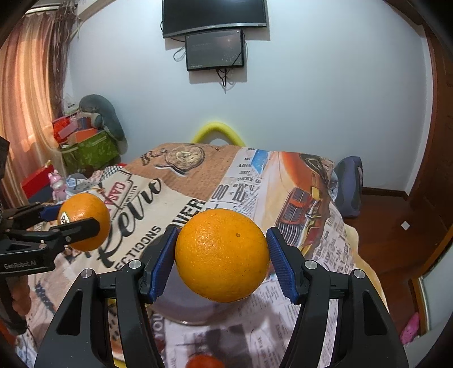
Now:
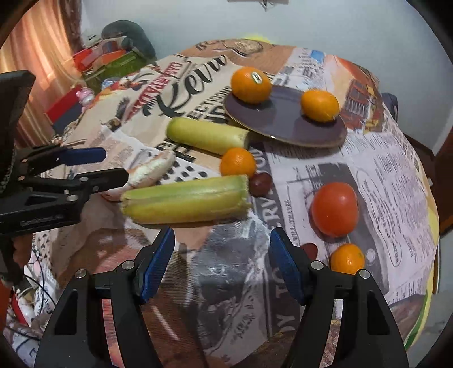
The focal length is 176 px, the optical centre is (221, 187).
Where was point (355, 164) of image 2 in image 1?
[253, 322]
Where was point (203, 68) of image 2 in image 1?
[136, 201]
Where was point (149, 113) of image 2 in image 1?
[90, 255]
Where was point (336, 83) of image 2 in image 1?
[270, 202]
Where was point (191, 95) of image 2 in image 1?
[123, 237]
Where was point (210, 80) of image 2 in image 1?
[142, 216]
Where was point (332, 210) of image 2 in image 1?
out of view
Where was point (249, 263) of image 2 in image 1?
out of view
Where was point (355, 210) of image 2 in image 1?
out of view
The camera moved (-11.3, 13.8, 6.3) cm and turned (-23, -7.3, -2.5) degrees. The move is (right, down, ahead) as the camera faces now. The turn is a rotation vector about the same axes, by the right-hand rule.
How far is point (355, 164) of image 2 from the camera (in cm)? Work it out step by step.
Match in image 1: (253, 322)
Lens distortion: too large to triangulate
Depth by eye ≈ 18.1 cm
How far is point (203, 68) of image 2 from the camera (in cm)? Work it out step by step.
Match in image 1: (136, 201)
Lens distortion: too large to triangulate
Depth by eye ≈ 33.2 cm
